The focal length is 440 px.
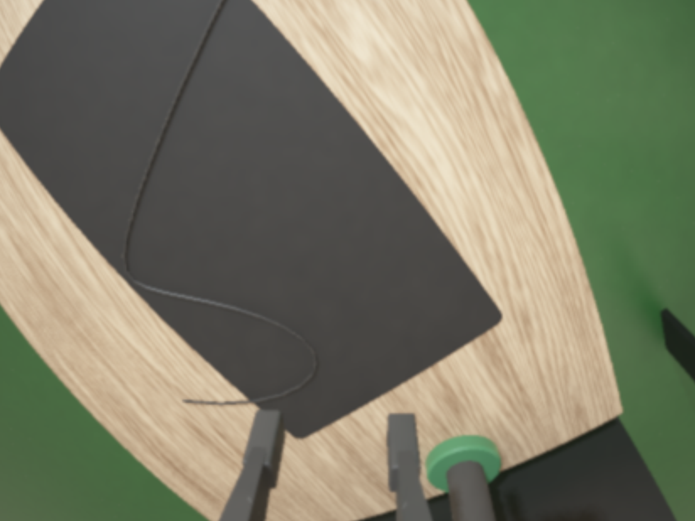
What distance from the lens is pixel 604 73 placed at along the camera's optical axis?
39.60 inches

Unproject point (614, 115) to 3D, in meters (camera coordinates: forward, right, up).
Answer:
(1.051, 0.768, 0.423)

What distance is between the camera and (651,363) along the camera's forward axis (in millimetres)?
1393

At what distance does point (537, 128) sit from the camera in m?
1.089

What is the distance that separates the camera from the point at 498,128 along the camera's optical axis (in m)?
0.324

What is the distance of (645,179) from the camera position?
1.118m

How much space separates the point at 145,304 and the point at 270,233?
6.14 inches

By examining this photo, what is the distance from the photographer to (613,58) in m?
0.985

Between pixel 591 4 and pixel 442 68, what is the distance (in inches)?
40.45

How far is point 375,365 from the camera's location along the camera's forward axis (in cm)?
41.9

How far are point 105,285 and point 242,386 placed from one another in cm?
17.7

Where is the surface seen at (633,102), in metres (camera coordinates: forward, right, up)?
(1.029, 0.830, 0.467)

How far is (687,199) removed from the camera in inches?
44.48

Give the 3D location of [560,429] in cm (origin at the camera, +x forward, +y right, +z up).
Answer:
(45.2, 25.3, -20.2)

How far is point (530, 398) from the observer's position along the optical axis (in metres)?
0.433

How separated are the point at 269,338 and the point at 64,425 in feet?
6.353
